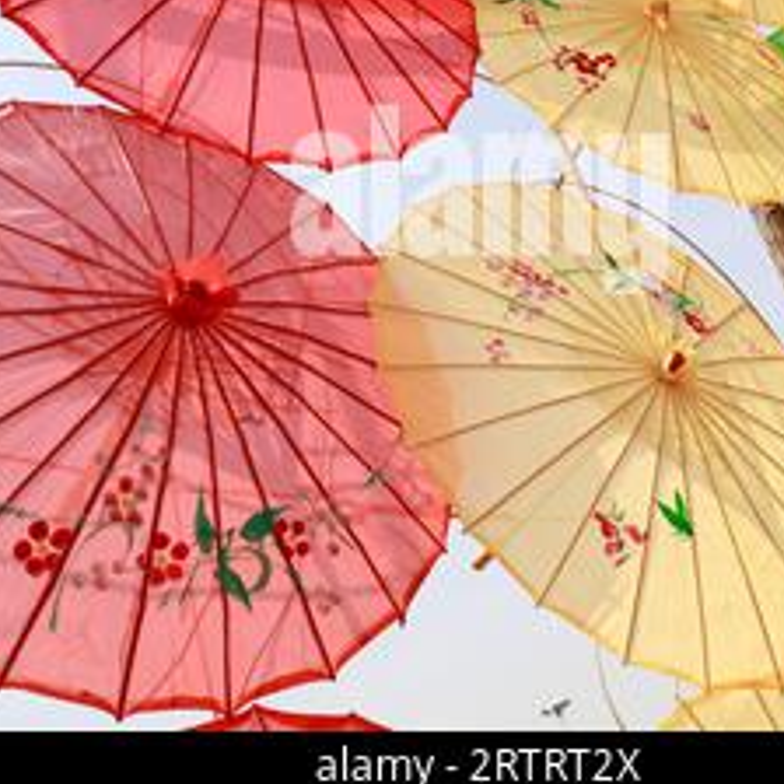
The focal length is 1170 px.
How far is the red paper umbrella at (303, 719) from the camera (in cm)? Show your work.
Opposite edges: (193, 729), (388, 728)
Physical span ≈ 32.7 cm
Span in the image = √((388 − 193)² + (729 − 728)²) = 195 px
Depth = focal length × physical span ÷ span in the image = 1170 × 32.7 ÷ 195 = 196.2 cm
